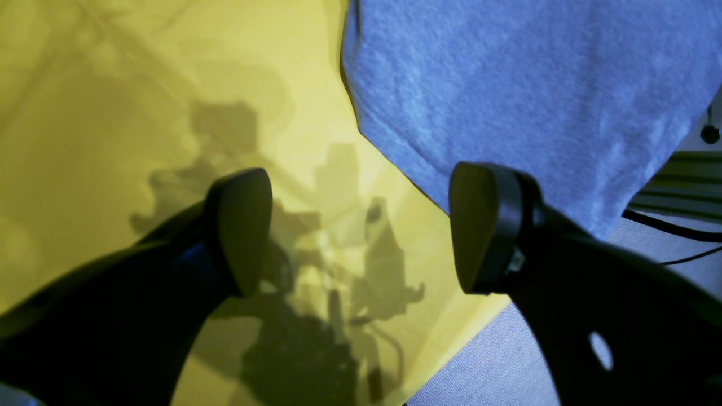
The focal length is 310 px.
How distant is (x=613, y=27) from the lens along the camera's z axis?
0.251 m

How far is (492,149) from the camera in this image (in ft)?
0.819

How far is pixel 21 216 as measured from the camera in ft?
0.705

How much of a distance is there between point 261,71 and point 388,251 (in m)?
0.170

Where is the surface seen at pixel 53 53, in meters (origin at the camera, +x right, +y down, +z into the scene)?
(-0.214, -0.104, 0.204)

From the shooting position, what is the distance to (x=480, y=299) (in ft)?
0.909

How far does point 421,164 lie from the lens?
245 millimetres

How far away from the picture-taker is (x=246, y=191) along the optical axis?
8.9 centimetres

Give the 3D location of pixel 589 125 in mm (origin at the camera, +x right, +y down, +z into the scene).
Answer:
(190, -69, 260)

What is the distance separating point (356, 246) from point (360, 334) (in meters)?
0.080

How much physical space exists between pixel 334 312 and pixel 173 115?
7.74 inches

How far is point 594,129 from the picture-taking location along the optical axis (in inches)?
10.29

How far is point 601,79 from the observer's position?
10.09 inches

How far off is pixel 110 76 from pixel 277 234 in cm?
16.0

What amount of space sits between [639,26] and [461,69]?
170mm

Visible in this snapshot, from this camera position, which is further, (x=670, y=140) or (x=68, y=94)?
(x=670, y=140)

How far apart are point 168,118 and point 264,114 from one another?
0.224 ft

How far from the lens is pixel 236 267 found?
8.2 centimetres

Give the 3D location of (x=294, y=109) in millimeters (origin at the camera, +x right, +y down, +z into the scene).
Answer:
(-54, -73, 231)
